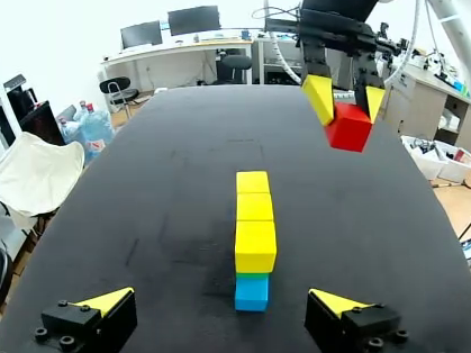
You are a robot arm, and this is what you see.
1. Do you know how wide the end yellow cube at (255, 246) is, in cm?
3 centimetres, roughly.
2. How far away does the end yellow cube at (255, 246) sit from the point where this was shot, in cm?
The depth is 17 centimetres.
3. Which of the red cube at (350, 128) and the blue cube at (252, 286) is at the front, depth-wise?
Going with the red cube.
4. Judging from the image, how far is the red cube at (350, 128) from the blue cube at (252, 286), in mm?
Roughly 160 millimetres.
